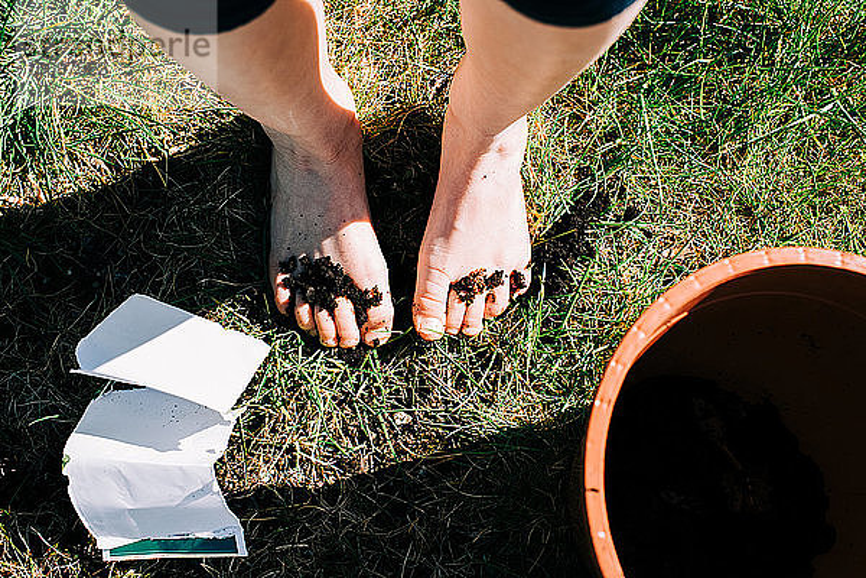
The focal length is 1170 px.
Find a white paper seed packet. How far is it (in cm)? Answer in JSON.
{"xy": [159, 434], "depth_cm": 94.5}
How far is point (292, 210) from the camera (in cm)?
99.1
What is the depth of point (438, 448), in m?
1.010
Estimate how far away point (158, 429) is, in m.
0.948
